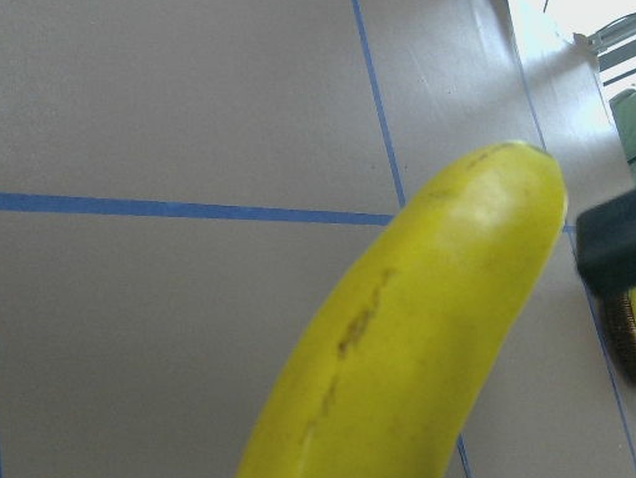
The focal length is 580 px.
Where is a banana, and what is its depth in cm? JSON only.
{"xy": [346, 458], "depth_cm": 11.0}
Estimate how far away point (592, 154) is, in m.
0.987
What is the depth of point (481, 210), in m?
0.140
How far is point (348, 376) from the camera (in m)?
0.117
